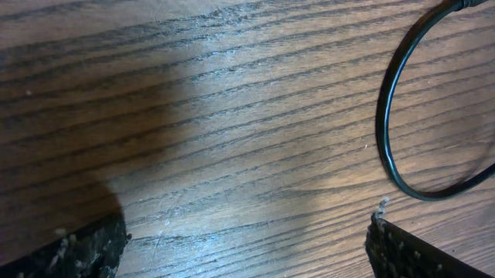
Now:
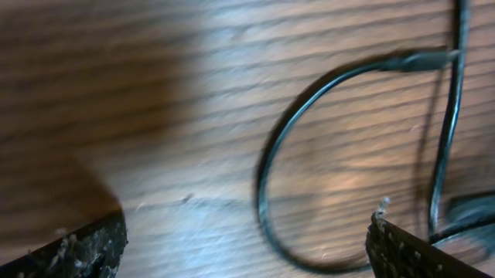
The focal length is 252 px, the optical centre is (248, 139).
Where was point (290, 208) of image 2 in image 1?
[239, 240]
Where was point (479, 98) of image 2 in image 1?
[426, 112]
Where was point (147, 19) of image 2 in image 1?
[58, 68]
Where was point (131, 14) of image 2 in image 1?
[40, 65]
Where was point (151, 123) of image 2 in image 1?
[74, 169]
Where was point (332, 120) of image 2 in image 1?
[271, 148]
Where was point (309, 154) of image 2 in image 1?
[251, 184]
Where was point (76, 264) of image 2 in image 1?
on the gripper
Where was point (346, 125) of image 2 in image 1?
[287, 151]
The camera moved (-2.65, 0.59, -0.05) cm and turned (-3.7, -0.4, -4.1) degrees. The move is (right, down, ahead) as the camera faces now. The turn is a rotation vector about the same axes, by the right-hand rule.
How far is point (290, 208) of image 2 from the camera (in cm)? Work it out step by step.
Same point in image 1: (239, 240)
Lens distortion: small
Without the rotation = (239, 240) rotated by (3.7, 0.4, 4.1) degrees = (234, 221)
Shift in x = 234 - 290 = -56 px
Pixels from centre = 234 - 248 = -14 px
Depth = (focal length * move right - pixels from centre * move ahead) / shift = (252 * (-2.65) - (-14) * (-0.05)) / (-56) = (-667.8 - 0.7) / (-56) = -668.5 / (-56) = 11.9 cm
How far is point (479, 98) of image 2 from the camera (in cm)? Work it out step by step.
Same point in image 1: (426, 112)
Lens distortion: small
Without the rotation = (426, 112) rotated by (3.7, 0.4, 4.1) degrees = (432, 108)
Shift in x = 432 - 479 = -47 px
Pixels from centre = 432 - 248 = 184 px
Depth = (focal length * move right - pixels from centre * move ahead) / shift = (252 * (-2.65) - 184 * (-0.05)) / (-47) = (-667.8 - (-9.2)) / (-47) = -658.6 / (-47) = 14.0 cm
